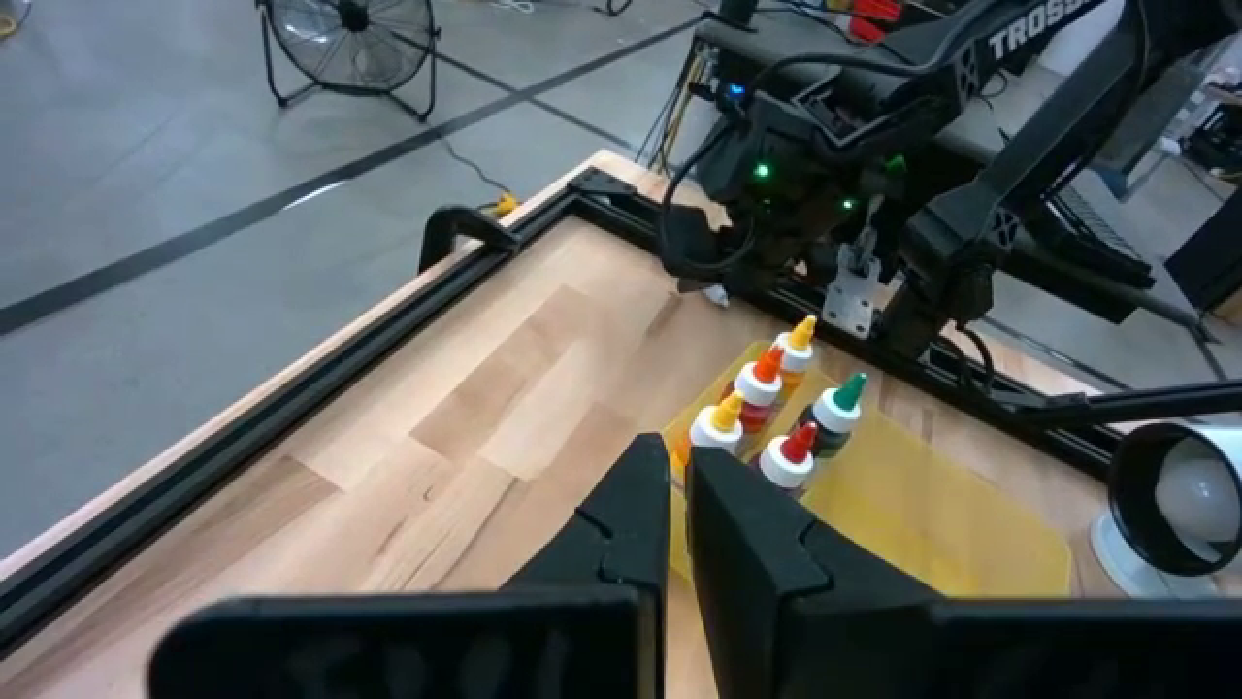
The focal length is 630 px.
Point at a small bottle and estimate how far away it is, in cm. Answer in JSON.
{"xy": [786, 459], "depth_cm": 35.1}
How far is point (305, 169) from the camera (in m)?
2.07
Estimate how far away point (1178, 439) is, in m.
0.46
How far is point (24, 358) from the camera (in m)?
1.31
